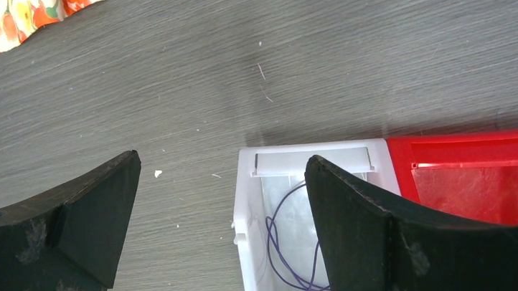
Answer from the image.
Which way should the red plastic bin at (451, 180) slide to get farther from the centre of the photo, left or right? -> Right.
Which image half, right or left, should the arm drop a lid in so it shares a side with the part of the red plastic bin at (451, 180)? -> Right.
